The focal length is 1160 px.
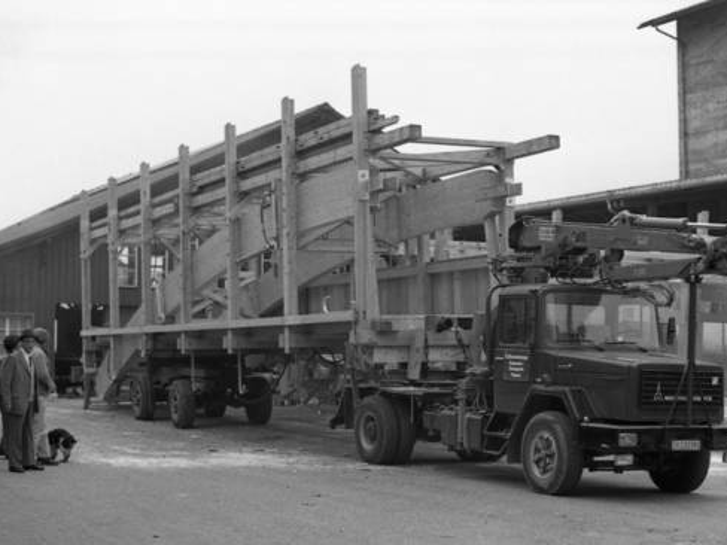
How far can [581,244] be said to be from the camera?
12026 millimetres

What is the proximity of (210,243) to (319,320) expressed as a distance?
15.0ft

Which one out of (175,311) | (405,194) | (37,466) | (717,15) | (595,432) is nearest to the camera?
(595,432)

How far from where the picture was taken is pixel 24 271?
34.6 m

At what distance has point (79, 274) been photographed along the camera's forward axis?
35.4 meters

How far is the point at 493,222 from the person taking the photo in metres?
14.9

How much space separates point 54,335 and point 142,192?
14.1 metres

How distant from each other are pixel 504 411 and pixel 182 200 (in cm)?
935

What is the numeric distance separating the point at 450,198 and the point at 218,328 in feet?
17.4

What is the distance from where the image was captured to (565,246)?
1216 cm

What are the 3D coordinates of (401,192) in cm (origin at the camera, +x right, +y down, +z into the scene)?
(54, -114, 1653)

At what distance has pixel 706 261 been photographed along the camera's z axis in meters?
11.3

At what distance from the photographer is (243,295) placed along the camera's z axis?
19.2m

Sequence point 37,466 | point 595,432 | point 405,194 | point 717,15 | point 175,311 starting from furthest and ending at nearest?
point 717,15, point 175,311, point 405,194, point 37,466, point 595,432

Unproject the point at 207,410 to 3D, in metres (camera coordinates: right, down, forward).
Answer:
(-2.93, 2.60, 21.86)

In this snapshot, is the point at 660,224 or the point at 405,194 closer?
the point at 660,224

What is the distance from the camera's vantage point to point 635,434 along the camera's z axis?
36.4 feet

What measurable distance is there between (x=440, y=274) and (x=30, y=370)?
18.6 ft

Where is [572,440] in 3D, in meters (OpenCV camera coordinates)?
(2.03, 1.63, 11.27)

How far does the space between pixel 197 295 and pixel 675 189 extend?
1714cm

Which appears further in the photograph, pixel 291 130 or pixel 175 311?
pixel 175 311

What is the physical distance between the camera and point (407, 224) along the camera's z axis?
16345 mm

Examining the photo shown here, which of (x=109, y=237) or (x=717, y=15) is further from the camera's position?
(x=717, y=15)
